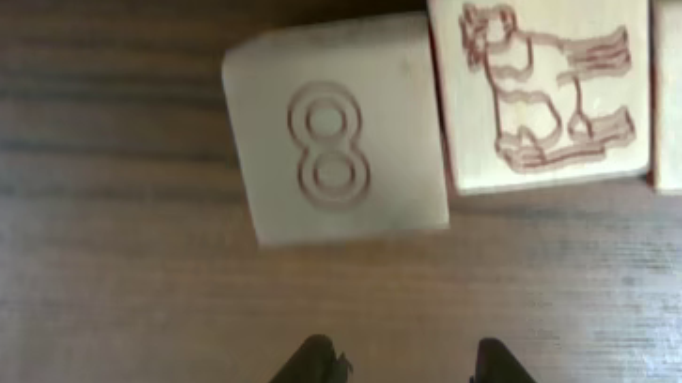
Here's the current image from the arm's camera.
[request] Tell me which of the surface at <596, 198> and the animal is more distant from the lens.
[reply] The surface at <596, 198>.
